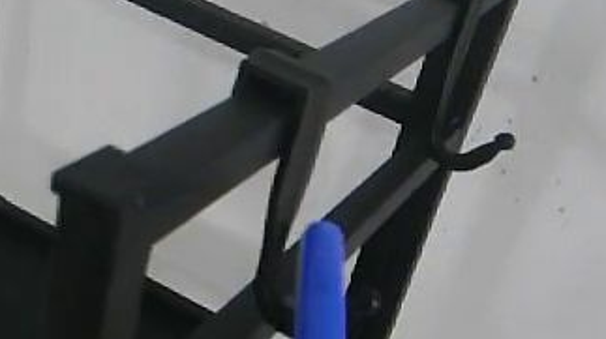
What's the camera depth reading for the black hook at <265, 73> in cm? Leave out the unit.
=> 16.1
